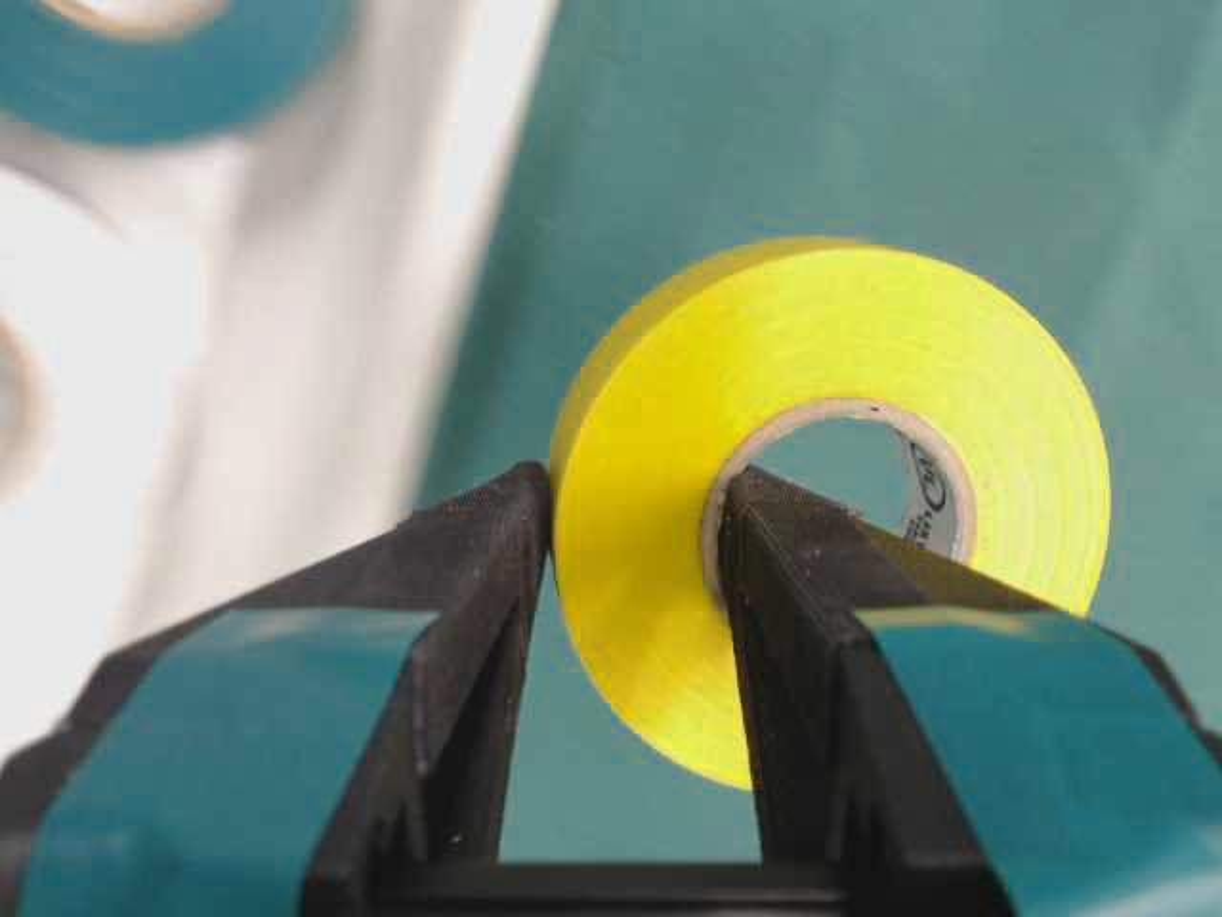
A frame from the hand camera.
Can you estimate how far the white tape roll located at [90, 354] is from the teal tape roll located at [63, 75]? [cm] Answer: Roughly 4.4 cm.
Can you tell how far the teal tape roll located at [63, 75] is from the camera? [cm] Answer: Roughly 19.2 cm.
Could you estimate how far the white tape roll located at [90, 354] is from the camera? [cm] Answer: Roughly 19.7 cm.
